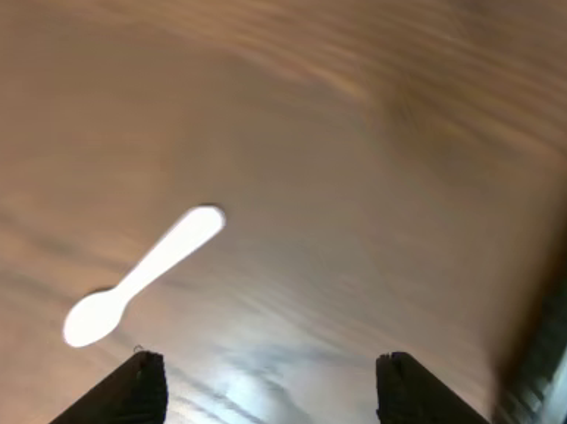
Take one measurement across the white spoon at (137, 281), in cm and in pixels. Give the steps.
Physical size ≈ 17.0 cm
Edge pixels: (65, 341), (221, 212)
Size in the image = sqrt((221 - 65)^2 + (341 - 212)^2) = 202 px
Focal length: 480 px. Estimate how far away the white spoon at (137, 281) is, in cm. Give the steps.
Distance = focal length * physical size / size in the image = 480 * 17.0 / 202 = 40.4 cm
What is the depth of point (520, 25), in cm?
35.3
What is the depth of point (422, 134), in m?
0.360
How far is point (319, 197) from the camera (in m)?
0.369
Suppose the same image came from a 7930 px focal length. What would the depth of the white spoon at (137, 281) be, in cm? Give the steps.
Distance = focal length * physical size / size in the image = 7930 * 17.0 / 202 = 667.4 cm
